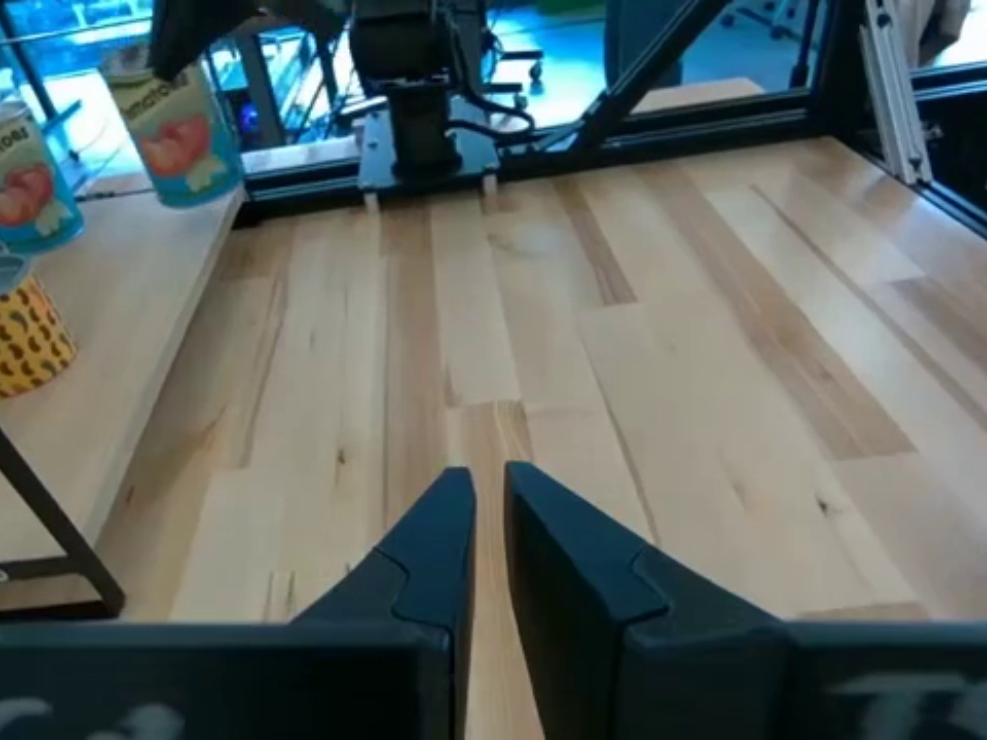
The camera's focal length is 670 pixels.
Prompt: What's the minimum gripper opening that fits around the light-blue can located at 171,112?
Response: Approximately 7.0 centimetres.

